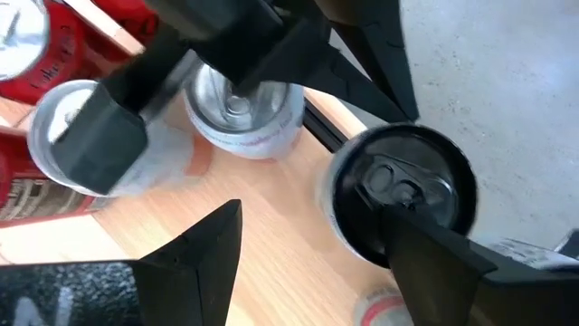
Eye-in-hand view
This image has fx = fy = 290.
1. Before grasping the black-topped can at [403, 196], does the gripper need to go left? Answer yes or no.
No.
